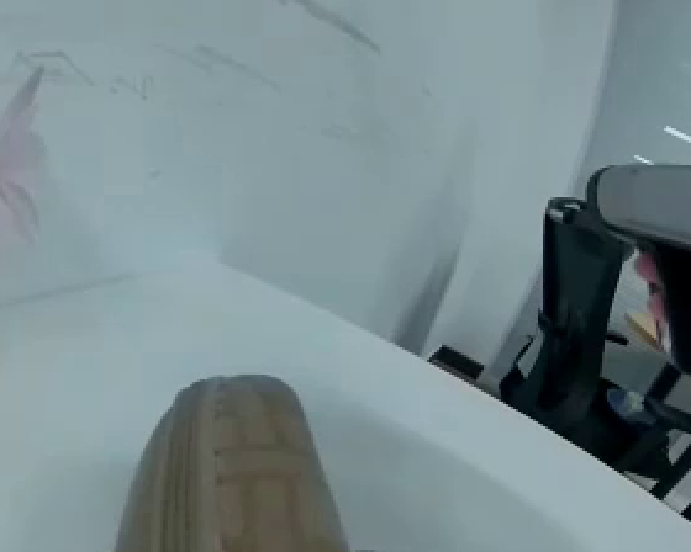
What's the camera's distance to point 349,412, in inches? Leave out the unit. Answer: 8.8
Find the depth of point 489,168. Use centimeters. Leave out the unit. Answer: 141.6
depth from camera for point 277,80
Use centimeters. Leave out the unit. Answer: 40.6
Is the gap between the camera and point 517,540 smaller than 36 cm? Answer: Yes
